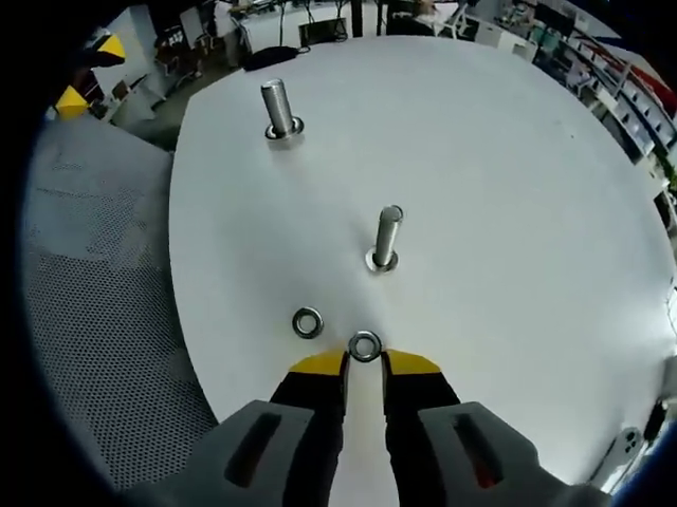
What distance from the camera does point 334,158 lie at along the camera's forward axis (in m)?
0.178

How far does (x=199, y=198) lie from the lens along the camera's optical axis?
17.1cm

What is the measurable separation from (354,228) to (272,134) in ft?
0.403

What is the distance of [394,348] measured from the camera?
4.86 inches

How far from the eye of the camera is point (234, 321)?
0.130 meters

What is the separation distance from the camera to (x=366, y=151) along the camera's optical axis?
0.180 meters

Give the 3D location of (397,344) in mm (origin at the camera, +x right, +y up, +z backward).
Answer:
(24, -55, -124)

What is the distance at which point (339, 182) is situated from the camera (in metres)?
0.168

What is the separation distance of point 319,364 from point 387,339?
0.171ft

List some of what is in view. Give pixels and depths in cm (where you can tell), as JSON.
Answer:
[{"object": "thin threaded stud", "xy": [385, 239], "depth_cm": 10.2}, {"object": "mesh chair", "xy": [95, 275]}, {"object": "thicker stud", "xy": [278, 109], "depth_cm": 15.0}, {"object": "small steel washer", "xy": [365, 345], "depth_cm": 12.4}, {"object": "white table", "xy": [508, 212], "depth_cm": 15.6}, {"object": "white controller", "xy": [624, 449]}]

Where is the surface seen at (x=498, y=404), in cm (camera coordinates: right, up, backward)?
(9.8, -10.4, -10.3)

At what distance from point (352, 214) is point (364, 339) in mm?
84

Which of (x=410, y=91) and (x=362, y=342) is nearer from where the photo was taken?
(x=362, y=342)

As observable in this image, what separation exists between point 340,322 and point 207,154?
0.230 m

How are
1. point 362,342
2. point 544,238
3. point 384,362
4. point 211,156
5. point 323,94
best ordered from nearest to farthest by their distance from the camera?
point 384,362, point 362,342, point 544,238, point 211,156, point 323,94

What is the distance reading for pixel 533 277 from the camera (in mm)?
135

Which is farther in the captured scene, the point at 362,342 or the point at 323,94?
the point at 323,94

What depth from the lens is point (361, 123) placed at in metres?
0.197
